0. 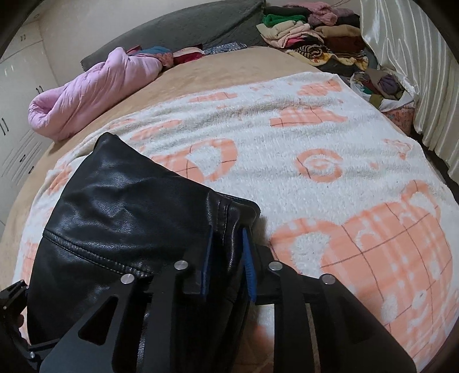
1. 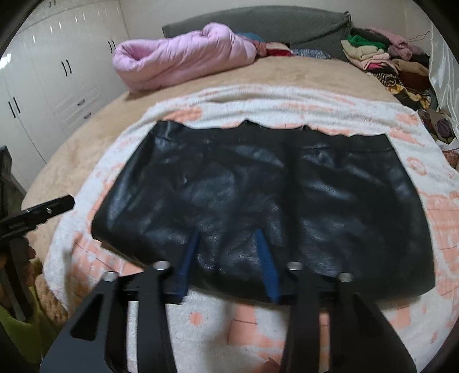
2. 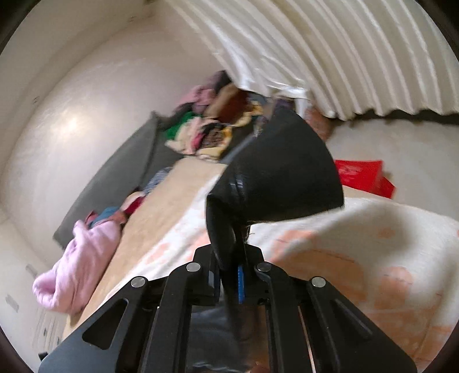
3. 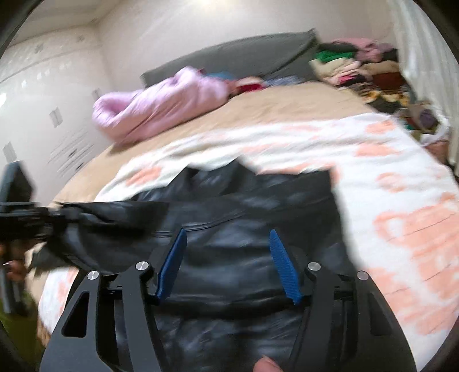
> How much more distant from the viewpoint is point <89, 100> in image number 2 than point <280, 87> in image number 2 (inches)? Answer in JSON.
{"estimate_in": 12.5}
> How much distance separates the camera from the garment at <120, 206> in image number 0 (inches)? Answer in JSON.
{"estimate_in": 4.5}
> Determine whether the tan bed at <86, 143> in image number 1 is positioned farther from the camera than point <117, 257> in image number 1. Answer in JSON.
{"estimate": true}
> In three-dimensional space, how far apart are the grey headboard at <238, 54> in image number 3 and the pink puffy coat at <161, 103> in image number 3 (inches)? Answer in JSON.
{"estimate_in": 49.7}
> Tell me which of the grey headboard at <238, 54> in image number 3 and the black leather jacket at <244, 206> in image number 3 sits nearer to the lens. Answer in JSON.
{"estimate": "black leather jacket"}
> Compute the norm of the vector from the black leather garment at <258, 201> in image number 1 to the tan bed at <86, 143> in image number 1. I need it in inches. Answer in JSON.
{"estimate_in": 30.9}
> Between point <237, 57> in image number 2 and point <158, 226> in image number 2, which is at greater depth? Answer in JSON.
{"estimate": "point <237, 57> in image number 2"}
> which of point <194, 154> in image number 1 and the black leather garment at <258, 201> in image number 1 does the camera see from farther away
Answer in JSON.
{"estimate": "point <194, 154> in image number 1"}
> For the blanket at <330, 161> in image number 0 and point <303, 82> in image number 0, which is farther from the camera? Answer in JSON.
{"estimate": "point <303, 82> in image number 0"}
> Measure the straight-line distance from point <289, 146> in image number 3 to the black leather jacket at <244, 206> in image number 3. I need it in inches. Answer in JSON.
{"estimate_in": 9.8}
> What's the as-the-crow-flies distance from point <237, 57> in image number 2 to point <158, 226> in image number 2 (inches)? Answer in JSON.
{"estimate_in": 60.0}
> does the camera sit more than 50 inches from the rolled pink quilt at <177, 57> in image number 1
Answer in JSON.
{"estimate": false}
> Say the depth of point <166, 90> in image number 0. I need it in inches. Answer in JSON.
{"estimate_in": 24.2}
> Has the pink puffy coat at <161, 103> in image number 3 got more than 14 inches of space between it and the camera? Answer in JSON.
{"estimate": true}
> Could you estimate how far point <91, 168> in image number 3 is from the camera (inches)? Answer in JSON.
{"estimate_in": 35.8}
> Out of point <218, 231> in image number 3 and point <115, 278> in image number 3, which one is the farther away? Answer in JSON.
{"estimate": "point <218, 231> in image number 3"}
